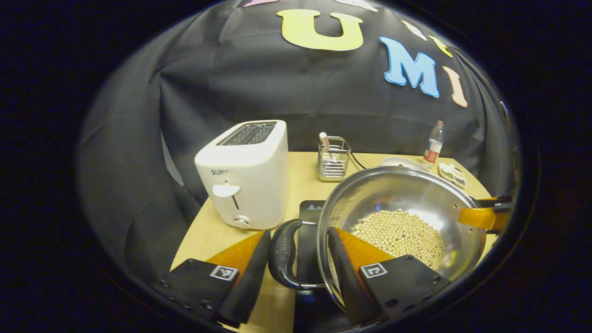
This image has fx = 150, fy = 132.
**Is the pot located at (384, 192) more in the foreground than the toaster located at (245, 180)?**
No

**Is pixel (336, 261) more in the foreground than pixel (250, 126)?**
Yes

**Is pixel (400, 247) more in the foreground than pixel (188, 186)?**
Yes

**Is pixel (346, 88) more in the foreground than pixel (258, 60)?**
No

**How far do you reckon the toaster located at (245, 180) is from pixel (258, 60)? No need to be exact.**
Roughly 0.45 m

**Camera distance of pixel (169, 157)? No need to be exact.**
Roughly 0.51 m

